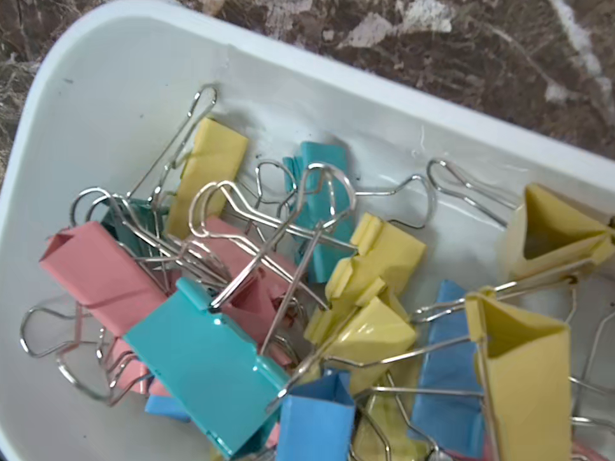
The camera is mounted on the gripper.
The longest measurement of the binder clips at pixel <198, 364> is around 0.049 metres.
Of the storage box at pixel <106, 67> and the binder clips at pixel <198, 364>, the one nearer the lens is the binder clips.
Straight-line distance, the storage box at pixel <106, 67> to the binder clips at pixel <198, 364>: 0.108 metres.
